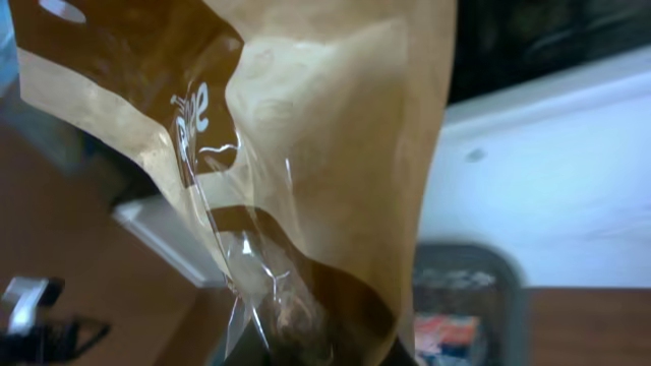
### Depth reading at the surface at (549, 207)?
It's 20in away.

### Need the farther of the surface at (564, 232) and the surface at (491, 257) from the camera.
The surface at (564, 232) is deeper.

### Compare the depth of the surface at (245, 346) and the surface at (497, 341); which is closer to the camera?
The surface at (245, 346).

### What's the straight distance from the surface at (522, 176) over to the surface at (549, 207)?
They're about 3in apart.

